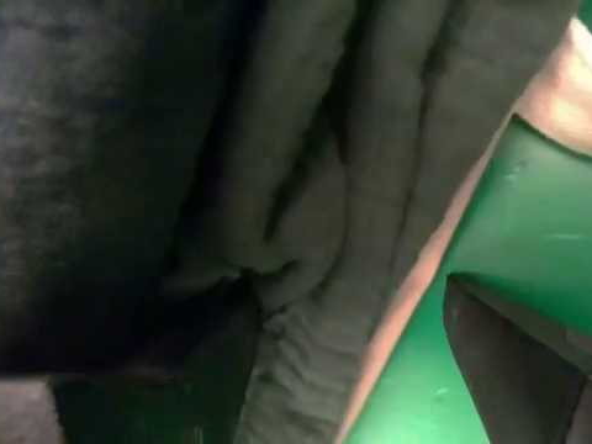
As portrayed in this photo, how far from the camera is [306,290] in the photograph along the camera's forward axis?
0.097 meters

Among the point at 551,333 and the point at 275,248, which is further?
the point at 275,248

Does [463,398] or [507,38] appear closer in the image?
[507,38]

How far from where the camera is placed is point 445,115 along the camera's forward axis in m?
0.081

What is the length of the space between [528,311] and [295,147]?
5.6 cm

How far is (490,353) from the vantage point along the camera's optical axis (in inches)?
2.92

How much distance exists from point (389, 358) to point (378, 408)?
16 millimetres

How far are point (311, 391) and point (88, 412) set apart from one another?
0.265ft

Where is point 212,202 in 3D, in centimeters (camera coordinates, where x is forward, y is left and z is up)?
(8.1, 1.6, 0.4)

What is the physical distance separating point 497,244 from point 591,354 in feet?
0.134

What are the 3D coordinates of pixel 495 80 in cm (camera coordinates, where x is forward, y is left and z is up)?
(7.6, -3.9, 2.8)

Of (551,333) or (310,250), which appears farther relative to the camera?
(310,250)

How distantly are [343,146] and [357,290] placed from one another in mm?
36

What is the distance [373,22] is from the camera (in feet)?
0.241

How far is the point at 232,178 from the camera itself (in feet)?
0.257

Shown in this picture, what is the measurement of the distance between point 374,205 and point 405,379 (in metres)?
0.053

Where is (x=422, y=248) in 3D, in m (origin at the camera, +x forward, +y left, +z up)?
(0.095, -0.031, -0.006)

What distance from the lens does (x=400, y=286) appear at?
9.9 cm

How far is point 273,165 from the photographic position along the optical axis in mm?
79

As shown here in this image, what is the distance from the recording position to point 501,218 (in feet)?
0.312

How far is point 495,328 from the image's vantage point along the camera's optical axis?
72 mm
